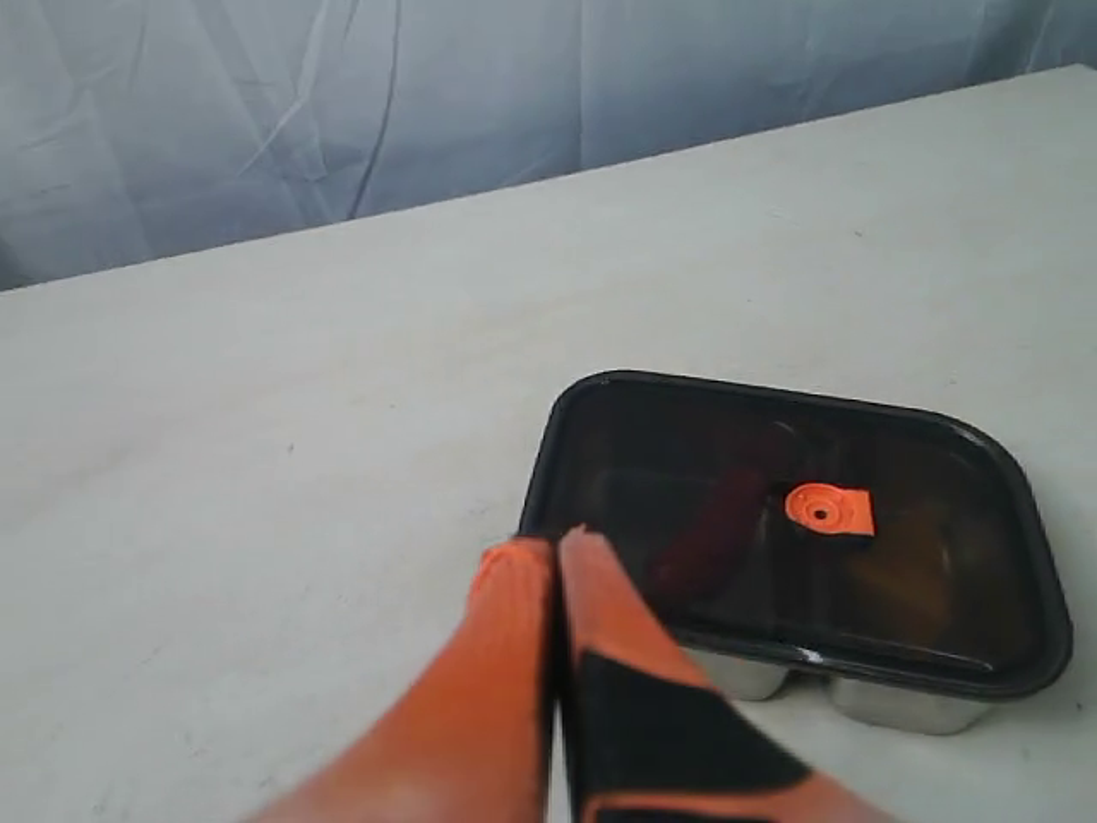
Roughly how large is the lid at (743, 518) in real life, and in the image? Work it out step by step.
Physical size ≈ 23.0 cm
Endpoints: (532, 481), (1055, 574)
Size in pixels = √((1055 - 532)² + (574 - 481)²) = 531 px
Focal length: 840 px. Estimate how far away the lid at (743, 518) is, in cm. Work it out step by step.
Depth = focal length · physical size / size in pixels = 840 · 23.0 / 531 = 36.4 cm
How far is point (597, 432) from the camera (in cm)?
45.3
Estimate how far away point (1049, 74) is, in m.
0.948
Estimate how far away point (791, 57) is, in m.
0.856
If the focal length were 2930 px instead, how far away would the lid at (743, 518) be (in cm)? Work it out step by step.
Depth = focal length · physical size / size in pixels = 2930 · 23.0 / 531 = 126.9 cm
